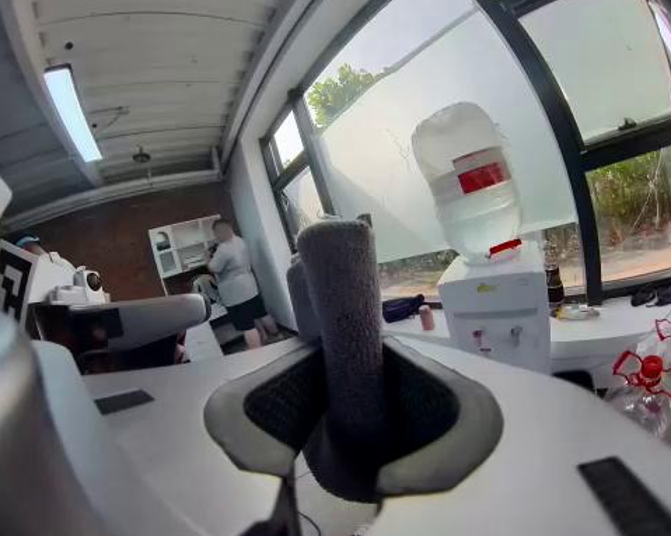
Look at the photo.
What's the extra depth of the dispenser at (500, 318) beyond the surface at (336, 261) in feet? Number only. 1.3
How far is the folded dark grey cloth at (342, 344) from me, looking through this camera in feet? Number only. 0.3
Let me know whether the surface at (338, 123) is farther from the camera than 9 ft. Return a boolean. False
Distance of the surface at (268, 132) from the lens in feet? Number only. 7.5
